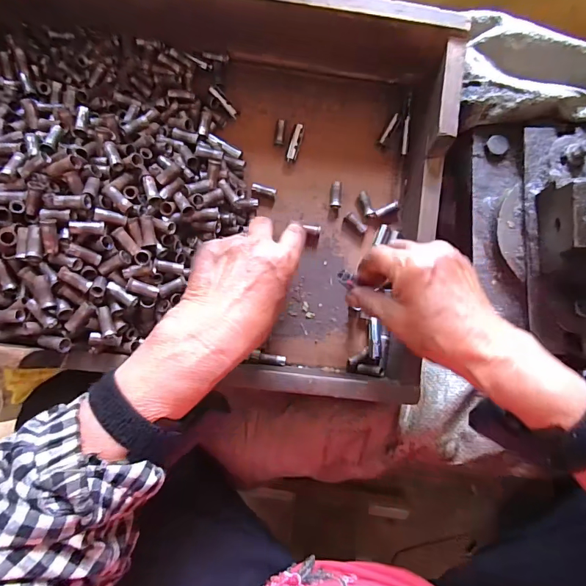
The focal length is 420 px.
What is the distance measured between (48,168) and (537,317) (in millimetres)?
425

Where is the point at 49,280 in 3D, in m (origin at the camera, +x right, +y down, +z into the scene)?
(-0.187, -0.010, 0.323)

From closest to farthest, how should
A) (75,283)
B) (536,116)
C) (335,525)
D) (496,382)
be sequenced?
(496,382) → (75,283) → (536,116) → (335,525)

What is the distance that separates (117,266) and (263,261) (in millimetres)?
127

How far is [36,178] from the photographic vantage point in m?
0.330

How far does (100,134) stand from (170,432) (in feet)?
0.831

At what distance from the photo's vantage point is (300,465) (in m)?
0.409

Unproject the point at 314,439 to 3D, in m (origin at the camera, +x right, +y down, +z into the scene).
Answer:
(0.021, 0.141, 0.401)

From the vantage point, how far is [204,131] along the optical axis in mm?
400

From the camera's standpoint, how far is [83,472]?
255 millimetres

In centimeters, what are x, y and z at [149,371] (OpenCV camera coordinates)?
(-9.5, 5.2, 27.8)

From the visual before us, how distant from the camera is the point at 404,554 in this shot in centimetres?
66.8

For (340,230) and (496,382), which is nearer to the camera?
(496,382)

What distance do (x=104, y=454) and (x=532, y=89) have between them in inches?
17.68

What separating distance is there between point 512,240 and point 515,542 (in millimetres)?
298

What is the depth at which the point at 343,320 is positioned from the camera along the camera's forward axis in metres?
0.411

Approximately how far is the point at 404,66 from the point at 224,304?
0.300 m

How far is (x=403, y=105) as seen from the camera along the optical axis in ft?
1.353

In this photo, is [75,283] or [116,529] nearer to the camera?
[116,529]

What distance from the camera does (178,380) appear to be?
0.273m

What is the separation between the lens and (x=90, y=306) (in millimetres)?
334

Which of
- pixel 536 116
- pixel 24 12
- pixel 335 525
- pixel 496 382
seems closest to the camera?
pixel 496 382

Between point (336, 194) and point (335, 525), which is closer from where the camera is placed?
point (336, 194)
